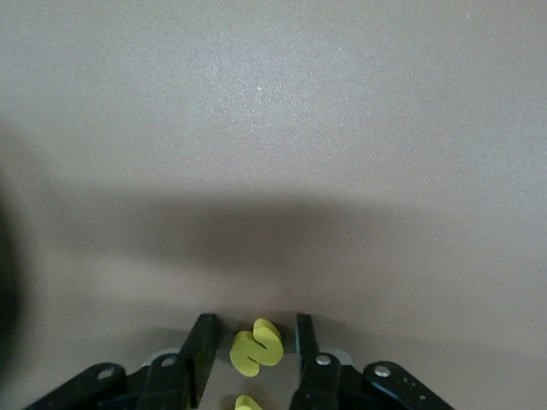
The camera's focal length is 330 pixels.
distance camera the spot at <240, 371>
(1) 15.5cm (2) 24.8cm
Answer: 1
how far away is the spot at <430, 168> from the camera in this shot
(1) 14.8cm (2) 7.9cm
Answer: 1
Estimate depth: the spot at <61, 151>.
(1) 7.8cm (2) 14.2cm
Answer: 2
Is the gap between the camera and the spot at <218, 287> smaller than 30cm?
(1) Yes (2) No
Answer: 1
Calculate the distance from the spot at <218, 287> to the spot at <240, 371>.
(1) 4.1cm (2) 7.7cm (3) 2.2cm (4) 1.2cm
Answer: 1
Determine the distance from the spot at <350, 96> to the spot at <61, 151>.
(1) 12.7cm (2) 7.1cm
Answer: 1
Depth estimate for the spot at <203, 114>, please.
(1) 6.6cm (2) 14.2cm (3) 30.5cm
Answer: 2
